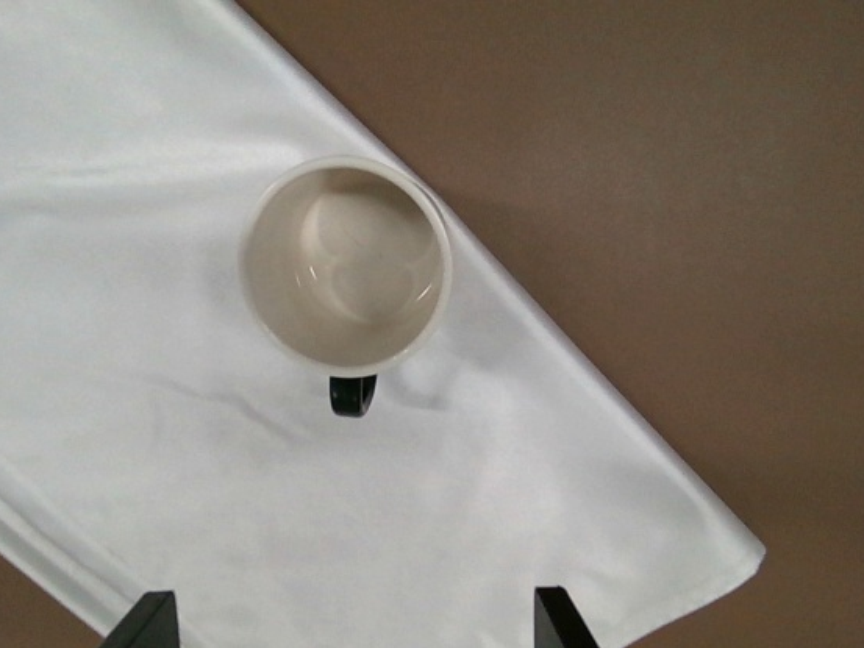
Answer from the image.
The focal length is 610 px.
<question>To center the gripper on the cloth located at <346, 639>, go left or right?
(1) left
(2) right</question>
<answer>1</answer>
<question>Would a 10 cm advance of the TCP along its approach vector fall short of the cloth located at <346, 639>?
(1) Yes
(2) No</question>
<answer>1</answer>
